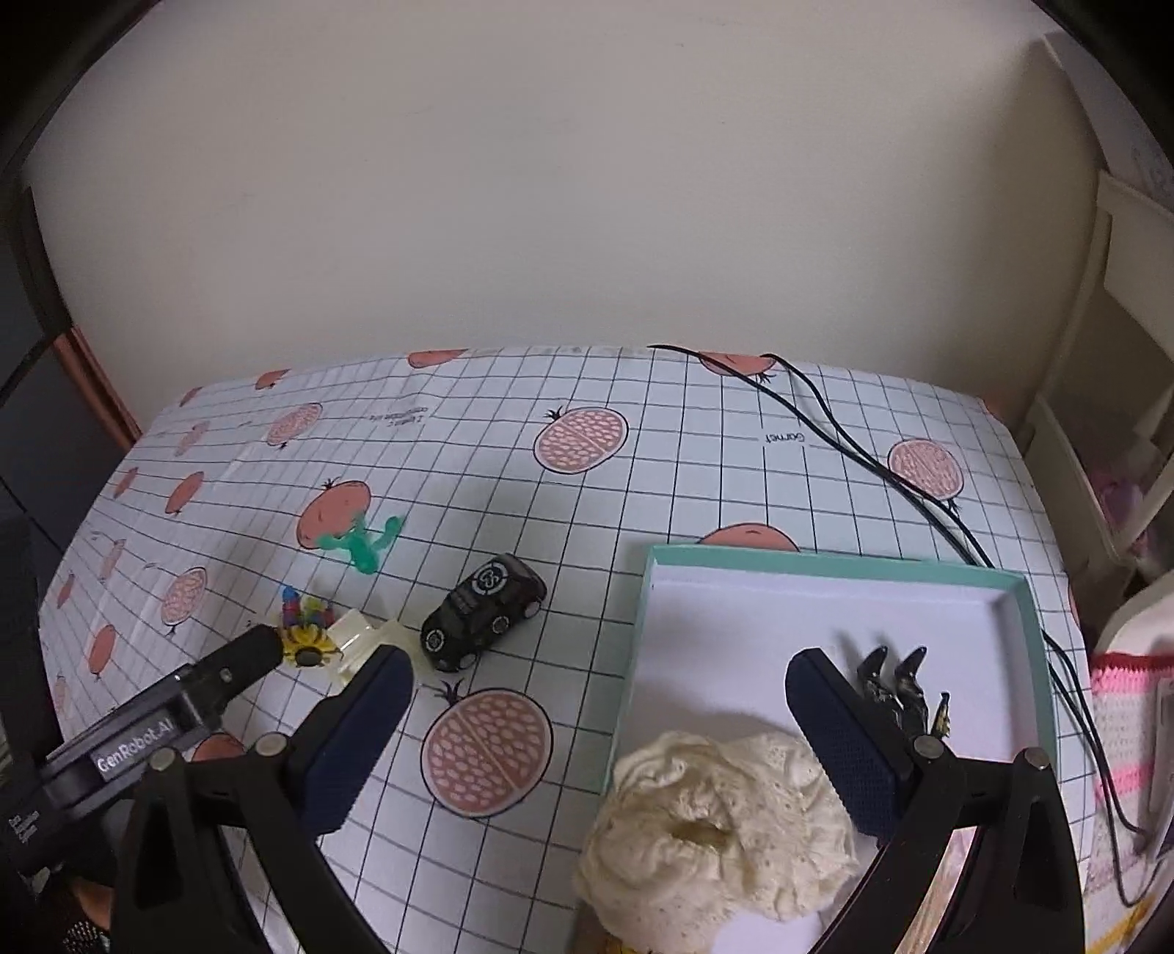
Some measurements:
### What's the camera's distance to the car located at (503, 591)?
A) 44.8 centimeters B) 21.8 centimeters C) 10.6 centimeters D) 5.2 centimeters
B)

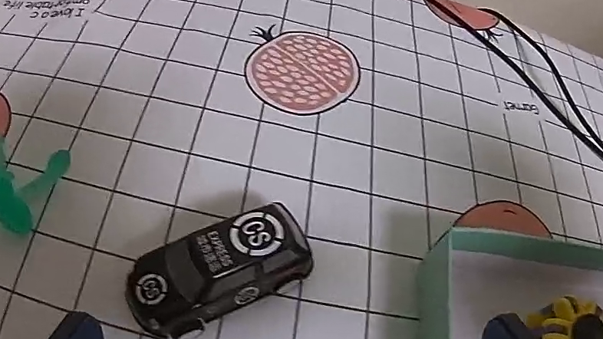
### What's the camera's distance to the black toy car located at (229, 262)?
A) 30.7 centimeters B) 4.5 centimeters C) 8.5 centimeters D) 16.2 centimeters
D)

